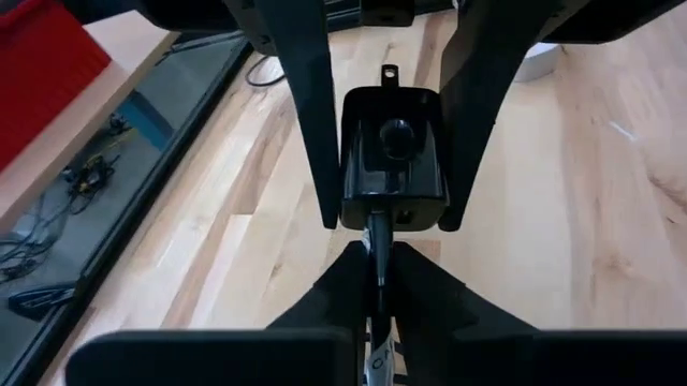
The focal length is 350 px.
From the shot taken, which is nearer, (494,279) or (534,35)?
(534,35)

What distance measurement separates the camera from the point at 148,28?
108.2cm

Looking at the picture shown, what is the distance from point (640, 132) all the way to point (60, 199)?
283.4 cm

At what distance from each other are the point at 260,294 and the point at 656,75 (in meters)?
0.387

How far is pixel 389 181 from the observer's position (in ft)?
0.327

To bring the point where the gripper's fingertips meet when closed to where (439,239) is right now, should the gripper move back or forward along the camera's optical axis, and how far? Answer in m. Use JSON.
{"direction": "forward", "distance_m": 0.159}

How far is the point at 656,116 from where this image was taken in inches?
10.73

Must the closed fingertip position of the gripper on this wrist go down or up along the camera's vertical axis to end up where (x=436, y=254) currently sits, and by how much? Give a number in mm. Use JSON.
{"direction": "down", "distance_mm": 25}

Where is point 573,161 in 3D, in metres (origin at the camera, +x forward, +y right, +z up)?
(0.272, 0.179, 0.028)

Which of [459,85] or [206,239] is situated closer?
[459,85]

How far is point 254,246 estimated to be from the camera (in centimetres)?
32.5

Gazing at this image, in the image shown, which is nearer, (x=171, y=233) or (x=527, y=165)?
(x=527, y=165)

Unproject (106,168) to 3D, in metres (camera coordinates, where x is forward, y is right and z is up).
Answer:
(2.231, -1.554, 0.179)

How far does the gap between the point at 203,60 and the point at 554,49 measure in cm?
313.1

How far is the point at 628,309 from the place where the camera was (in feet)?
0.663

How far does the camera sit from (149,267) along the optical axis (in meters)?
0.353

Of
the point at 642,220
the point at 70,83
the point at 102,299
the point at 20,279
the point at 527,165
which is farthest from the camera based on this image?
the point at 20,279

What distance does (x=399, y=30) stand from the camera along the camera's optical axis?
47.5 centimetres

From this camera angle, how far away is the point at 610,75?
0.312 meters

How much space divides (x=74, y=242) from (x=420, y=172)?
236.1 centimetres

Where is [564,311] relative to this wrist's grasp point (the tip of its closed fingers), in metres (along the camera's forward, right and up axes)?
(0.102, 0.124, -0.052)

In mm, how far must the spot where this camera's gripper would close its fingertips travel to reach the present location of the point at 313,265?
190

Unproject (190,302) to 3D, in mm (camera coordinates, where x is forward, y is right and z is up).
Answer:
(309, -140, -95)

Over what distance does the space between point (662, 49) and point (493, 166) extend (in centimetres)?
19.4

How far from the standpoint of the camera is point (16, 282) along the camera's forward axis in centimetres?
183.6

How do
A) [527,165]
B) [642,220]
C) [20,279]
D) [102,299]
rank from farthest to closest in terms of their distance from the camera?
[20,279]
[102,299]
[527,165]
[642,220]

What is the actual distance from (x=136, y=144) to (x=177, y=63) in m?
1.122
